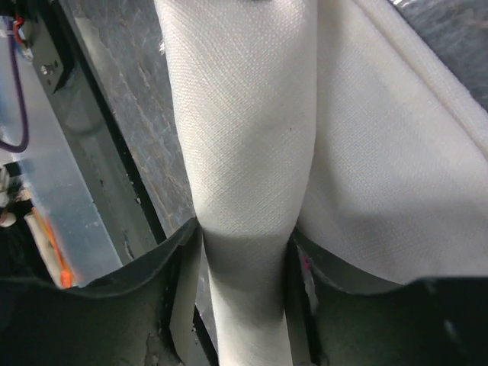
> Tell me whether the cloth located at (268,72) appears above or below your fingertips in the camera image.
above
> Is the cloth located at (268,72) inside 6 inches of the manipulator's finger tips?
yep
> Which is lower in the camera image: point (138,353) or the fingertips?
point (138,353)
